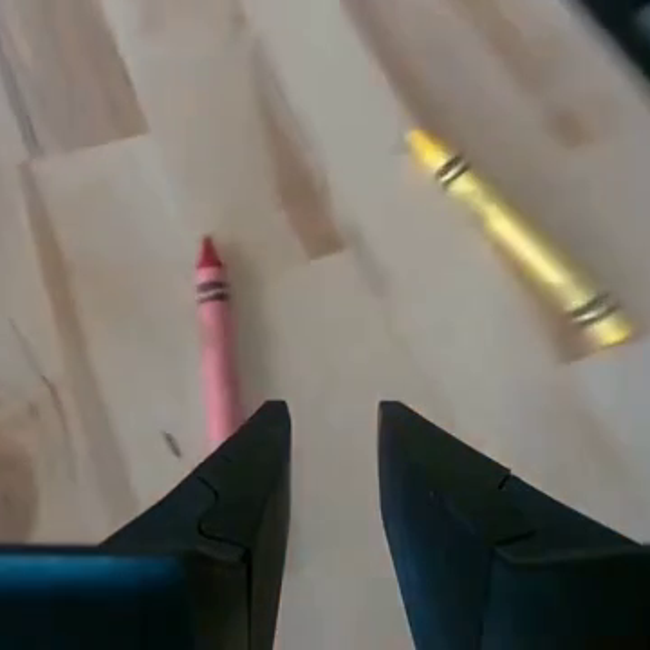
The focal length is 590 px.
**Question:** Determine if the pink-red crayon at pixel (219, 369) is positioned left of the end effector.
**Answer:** Yes.

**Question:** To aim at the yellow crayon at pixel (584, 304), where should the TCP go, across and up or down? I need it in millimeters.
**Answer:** Centering the claw on the yellow crayon at pixel (584, 304) means moving it 80 millimeters to the right and 3 millimeters up.

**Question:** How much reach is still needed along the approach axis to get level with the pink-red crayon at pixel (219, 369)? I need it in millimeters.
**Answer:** To be level with the pink-red crayon at pixel (219, 369), the gripper must still advance 49 millimeters.

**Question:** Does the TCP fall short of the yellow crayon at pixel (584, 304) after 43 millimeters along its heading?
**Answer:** Yes.

